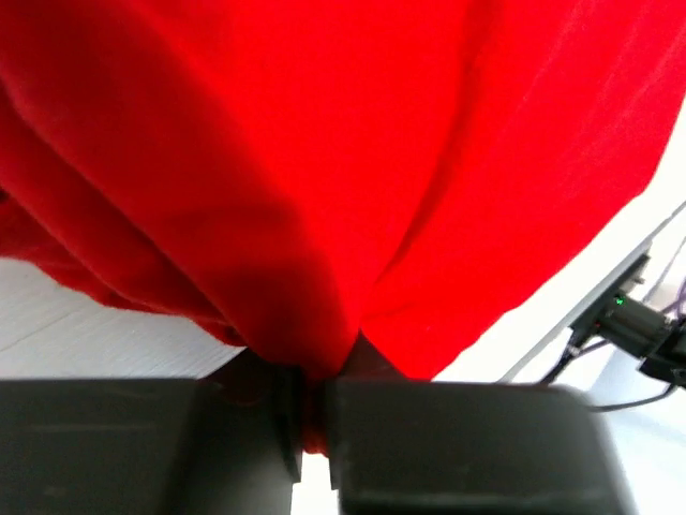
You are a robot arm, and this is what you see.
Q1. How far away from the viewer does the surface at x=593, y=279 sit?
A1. 16.6 inches

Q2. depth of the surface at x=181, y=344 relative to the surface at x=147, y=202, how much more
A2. 1.5 inches

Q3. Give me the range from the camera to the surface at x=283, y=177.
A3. 3.8 inches

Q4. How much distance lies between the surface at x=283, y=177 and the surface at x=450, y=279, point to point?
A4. 4.3 inches

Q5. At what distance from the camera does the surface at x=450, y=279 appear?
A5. 7.2 inches

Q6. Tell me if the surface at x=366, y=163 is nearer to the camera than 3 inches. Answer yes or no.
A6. no

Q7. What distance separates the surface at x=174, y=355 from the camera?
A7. 4.7 inches

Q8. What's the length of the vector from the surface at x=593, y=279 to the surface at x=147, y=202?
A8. 17.9 inches

